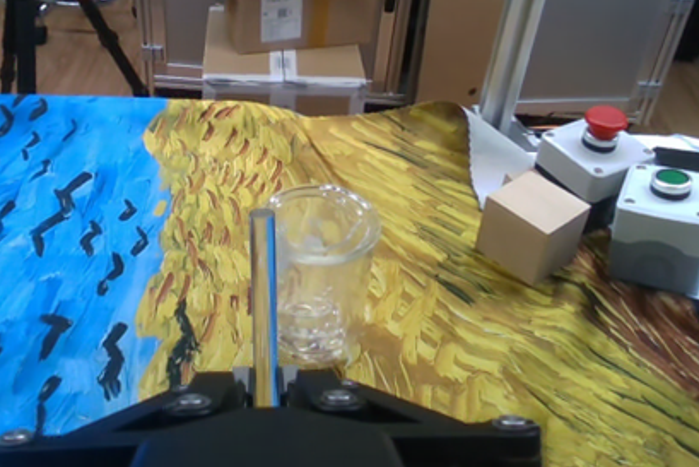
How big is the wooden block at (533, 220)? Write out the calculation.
Actual size ≈ 7.9 cm
Endpoints: (505, 269), (555, 185)
Size in pixels = √((555 − 505)² + (269 − 185)²) = 98 px
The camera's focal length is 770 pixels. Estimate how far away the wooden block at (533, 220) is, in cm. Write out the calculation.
Distance = focal length × actual size / size in pixels = 770 × 7.9 / 98 = 62.1 cm
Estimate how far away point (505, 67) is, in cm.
74.3
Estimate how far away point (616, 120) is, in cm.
66.2
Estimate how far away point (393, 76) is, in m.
2.053
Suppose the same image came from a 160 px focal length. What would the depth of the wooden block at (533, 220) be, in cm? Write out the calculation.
Distance = focal length × actual size / size in pixels = 160 × 7.9 / 98 = 12.9 cm
